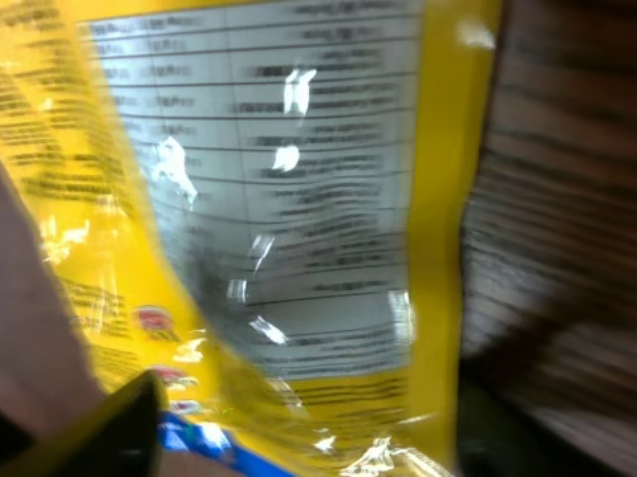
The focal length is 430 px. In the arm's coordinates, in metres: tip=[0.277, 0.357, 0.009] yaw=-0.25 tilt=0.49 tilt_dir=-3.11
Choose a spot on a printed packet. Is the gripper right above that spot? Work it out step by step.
Printed packet: pixel (231, 139)
Going straight down, the gripper lands at: (307, 389)
Offset right in the picture ≈ -0.014 m
Offset up in the picture ≈ 0.055 m
Picture right, in the arm's axes = (cos(yaw), sin(yaw)) = (cos(-0.25), sin(-0.25)) = (0.969, -0.247)
Picture up, in the arm's axes = (-sin(yaw), cos(yaw)) = (0.247, 0.969)
Move = offset right × picture right + offset up × picture up = -0.014 × (0.969, -0.247) + 0.055 × (0.247, 0.969) = (0.000, 0.057) m
New position = tip + move = (0.277, 0.357) + (0.000, 0.057) = (0.277, 0.414) m
Length of the move = √(0.000² + 0.057²) = 0.057 m
Lined up (within 0.02 m)? 0.057 ≥ 0.02, so no
